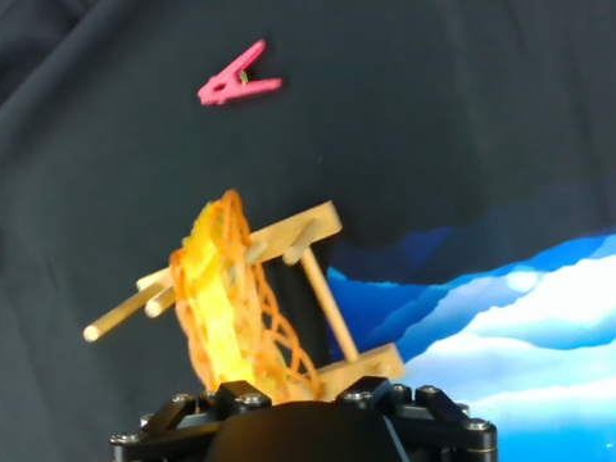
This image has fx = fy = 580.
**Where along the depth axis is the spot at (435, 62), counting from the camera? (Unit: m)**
0.378

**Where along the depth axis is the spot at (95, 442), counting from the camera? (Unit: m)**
0.478

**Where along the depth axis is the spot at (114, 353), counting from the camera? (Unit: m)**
0.460

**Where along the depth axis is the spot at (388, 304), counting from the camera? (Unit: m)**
0.413

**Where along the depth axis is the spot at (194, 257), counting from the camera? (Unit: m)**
0.309

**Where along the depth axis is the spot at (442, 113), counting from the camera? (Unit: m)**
0.383

